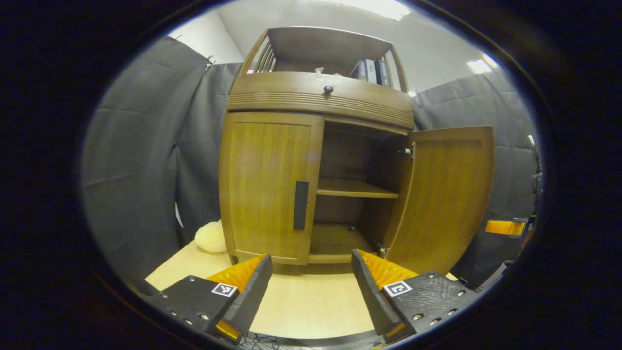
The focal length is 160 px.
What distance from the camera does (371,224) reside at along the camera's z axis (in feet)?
2.028

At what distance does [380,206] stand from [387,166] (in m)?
0.181

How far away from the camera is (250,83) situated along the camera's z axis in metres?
0.366

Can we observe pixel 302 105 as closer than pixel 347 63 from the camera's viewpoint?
Yes

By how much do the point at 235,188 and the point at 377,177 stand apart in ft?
1.798

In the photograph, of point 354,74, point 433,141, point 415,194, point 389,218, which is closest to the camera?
point 433,141

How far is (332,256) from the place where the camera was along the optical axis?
0.498 metres

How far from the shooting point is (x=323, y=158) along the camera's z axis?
0.765 metres

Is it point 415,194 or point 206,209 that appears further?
point 206,209

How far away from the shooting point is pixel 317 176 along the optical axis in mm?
400

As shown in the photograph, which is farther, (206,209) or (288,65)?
(206,209)

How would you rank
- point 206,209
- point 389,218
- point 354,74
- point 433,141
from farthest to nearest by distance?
1. point 206,209
2. point 354,74
3. point 389,218
4. point 433,141

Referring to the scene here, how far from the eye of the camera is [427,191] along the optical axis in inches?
12.24

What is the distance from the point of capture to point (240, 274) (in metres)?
0.094

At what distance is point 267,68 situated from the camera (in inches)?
21.30

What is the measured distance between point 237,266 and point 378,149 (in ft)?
2.212

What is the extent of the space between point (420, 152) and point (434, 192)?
0.133 metres

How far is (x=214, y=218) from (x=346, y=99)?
1099 mm

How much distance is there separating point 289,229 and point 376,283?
365 mm

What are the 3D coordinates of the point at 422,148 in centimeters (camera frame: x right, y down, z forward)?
(30.4, -8.6, 33.6)

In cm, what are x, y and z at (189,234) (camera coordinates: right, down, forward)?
(-90.8, 48.7, 82.8)

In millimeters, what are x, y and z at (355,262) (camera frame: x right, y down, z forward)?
(45, 97, 128)

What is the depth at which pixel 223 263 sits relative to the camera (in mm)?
478
